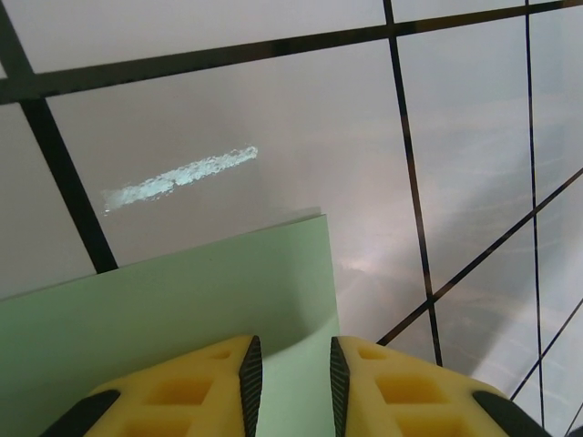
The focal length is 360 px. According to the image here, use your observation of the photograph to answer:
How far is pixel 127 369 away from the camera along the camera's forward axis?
3.03 inches

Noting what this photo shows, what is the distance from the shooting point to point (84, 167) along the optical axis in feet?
0.223

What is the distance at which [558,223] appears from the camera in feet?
0.717

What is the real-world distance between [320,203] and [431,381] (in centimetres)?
5.3

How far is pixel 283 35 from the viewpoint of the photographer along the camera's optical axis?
0.296 feet

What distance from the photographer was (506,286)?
18.4 cm

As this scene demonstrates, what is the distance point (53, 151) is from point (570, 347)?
13.05 inches

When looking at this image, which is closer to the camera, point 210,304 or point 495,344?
point 210,304

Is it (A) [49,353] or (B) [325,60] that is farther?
(B) [325,60]

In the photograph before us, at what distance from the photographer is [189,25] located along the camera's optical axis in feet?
0.251

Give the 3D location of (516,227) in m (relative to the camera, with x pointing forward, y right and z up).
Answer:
(0.183, 0.116, -0.003)

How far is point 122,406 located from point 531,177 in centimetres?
20.7

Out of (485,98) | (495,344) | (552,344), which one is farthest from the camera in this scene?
(552,344)

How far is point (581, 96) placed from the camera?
0.217m

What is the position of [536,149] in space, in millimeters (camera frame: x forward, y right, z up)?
(187, 129, 37)

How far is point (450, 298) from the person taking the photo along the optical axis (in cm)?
15.2

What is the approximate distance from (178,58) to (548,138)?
0.204 metres

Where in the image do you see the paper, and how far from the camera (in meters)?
[183, 301], 0.082 meters
